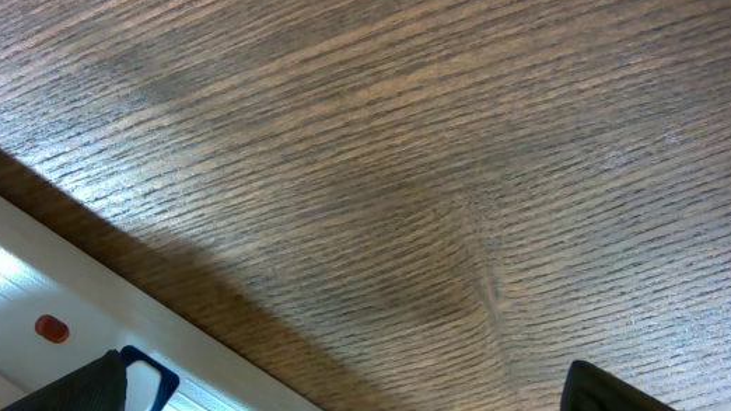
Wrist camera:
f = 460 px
* **the point at column 111, row 302 distance from lens:** 10.4 centimeters
* **distance from camera to the point at column 45, row 190:** 11.4 centimeters
* **the point at column 688, row 366 → the point at column 111, row 302 length:** 14.8 centimeters
* **the point at column 353, row 241 depth from viewpoint:** 11.6 centimeters
* **range the point at column 353, row 241 to the point at column 619, row 275:** 6.8 centimeters
